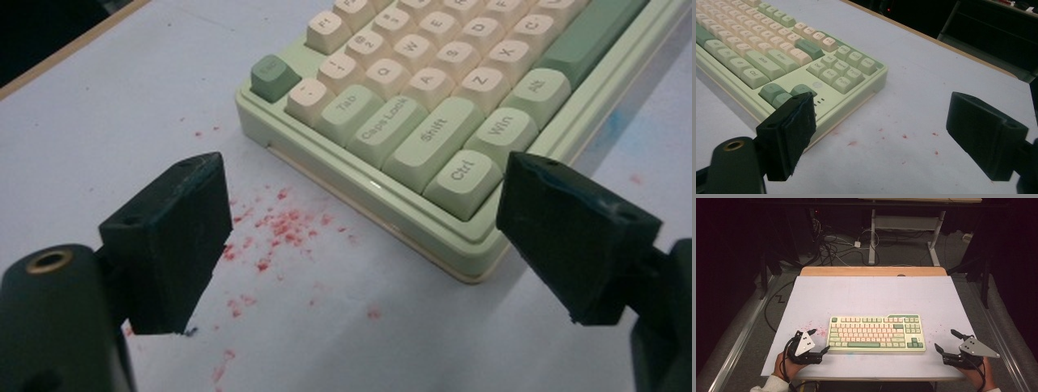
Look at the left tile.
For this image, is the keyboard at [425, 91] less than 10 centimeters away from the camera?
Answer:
no
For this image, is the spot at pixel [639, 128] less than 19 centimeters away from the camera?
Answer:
yes
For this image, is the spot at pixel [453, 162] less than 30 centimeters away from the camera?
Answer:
yes
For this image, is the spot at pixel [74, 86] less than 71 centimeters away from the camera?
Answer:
yes
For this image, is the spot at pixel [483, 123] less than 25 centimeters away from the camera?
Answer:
yes
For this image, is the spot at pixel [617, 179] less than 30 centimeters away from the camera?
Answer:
yes
